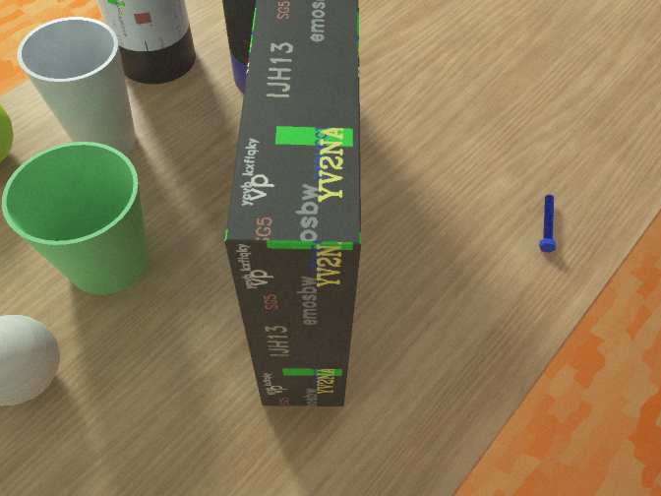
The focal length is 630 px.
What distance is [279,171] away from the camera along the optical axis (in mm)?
289

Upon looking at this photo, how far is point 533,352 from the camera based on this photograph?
18.67 inches

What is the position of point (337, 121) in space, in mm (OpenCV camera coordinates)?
(4, -62, 307)

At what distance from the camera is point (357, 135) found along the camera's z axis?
30.3 cm

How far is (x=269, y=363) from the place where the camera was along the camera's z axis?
38.3cm

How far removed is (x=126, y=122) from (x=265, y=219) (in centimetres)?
32.4

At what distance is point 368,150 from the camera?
58.1cm

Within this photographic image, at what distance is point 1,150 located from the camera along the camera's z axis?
0.535 metres

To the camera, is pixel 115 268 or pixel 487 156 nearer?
pixel 115 268

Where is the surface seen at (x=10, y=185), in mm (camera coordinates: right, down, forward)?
(-216, -42, 436)

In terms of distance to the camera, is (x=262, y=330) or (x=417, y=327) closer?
(x=262, y=330)

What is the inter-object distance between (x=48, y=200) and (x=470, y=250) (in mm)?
331

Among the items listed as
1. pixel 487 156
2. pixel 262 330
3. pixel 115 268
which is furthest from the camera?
pixel 487 156

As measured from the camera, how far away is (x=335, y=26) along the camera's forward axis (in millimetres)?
346

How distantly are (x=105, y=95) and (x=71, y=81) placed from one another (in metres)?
0.033

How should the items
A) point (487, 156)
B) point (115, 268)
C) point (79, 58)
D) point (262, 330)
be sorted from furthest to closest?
point (487, 156), point (79, 58), point (115, 268), point (262, 330)

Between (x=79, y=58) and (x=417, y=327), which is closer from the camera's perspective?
(x=417, y=327)

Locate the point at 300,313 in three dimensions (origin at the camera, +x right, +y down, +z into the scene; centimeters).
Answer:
(-1.5, 3.4, 32.5)

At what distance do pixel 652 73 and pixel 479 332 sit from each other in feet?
1.226

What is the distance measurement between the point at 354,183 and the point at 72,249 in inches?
8.87

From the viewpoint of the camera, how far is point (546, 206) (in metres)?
0.540

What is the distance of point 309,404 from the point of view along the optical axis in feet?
1.466

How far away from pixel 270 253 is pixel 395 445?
221 mm
